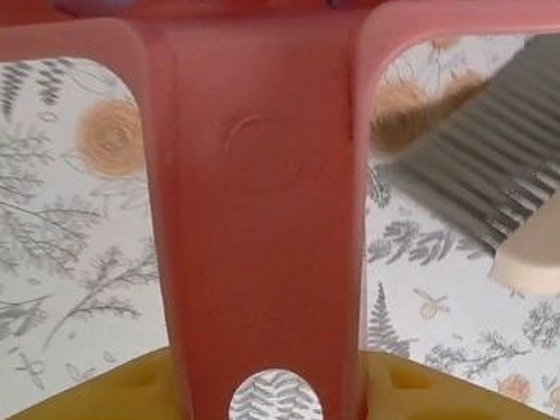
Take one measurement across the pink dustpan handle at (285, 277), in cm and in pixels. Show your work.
True size ≈ 2.4 cm
Edge pixels: (163, 288), (362, 271)
Size in the image = √((362 − 163)² + (288 − 271)²) = 200 px
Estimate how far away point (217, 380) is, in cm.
7.4
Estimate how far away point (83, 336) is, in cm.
31.1
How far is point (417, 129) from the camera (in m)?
0.33
